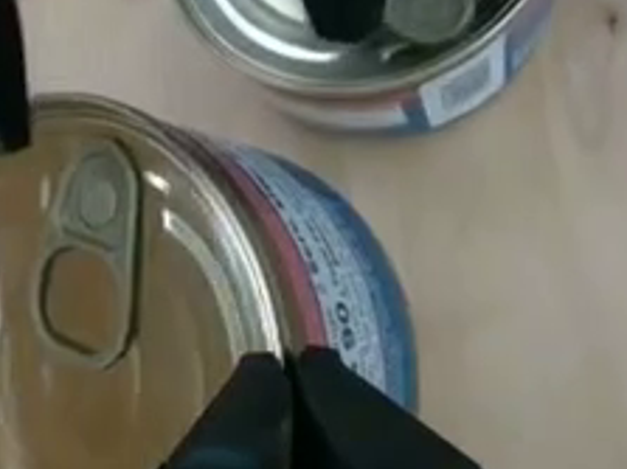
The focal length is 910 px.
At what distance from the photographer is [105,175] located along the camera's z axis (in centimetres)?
12.0

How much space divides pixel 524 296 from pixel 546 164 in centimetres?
3.0

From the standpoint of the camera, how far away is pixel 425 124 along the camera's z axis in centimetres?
21.0

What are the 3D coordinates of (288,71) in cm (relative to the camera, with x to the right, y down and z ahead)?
(-0.6, -3.3, 18.7)

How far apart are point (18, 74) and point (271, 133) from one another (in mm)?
133

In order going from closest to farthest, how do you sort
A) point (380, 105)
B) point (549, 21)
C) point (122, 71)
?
point (380, 105)
point (549, 21)
point (122, 71)

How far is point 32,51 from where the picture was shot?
25.2cm

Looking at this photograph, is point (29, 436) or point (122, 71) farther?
point (122, 71)

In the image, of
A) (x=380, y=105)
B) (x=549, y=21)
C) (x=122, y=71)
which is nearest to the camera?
(x=380, y=105)

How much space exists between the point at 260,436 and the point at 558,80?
0.521 ft

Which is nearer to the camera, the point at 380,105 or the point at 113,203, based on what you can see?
the point at 113,203

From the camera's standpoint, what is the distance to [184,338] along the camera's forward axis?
117 mm

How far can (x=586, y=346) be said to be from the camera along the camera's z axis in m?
0.204

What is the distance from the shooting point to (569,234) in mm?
210

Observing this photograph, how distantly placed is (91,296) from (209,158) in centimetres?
2.5

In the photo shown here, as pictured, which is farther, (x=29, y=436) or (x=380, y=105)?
(x=380, y=105)

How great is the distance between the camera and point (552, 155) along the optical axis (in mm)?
214

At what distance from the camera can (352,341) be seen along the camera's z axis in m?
0.125

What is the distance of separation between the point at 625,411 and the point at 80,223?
0.129 m

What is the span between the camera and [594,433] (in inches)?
7.88

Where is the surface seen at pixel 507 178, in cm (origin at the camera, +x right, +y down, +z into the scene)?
(4.3, -1.3, 21.5)

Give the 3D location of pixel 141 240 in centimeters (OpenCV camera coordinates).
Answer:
(-2.3, 0.1, 11.9)
